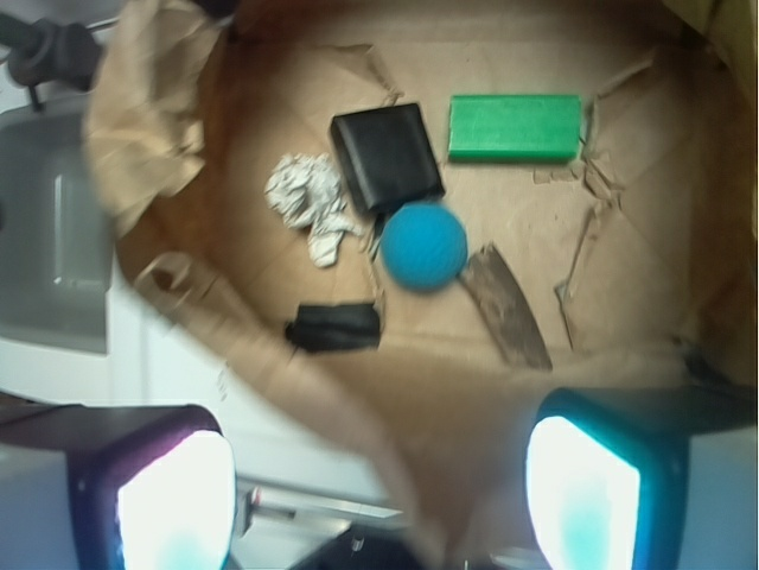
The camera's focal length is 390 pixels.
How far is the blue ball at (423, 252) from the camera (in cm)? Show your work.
Physical size ~ 3.8 cm
Endpoints: (423, 203), (423, 290)
Apparent size = 290 - 203 = 87 px
Distance = focal length * physical size / apparent size = 390 * 3.8 / 87 = 17.0 cm
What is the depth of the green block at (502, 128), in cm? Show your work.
Physical size ~ 5.9 cm
Endpoints: (450, 128), (579, 128)
Apparent size = 579 - 450 = 129 px
Distance = focal length * physical size / apparent size = 390 * 5.9 / 129 = 17.8 cm
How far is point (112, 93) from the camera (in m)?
0.136
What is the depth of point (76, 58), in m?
0.274
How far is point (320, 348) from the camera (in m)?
0.210
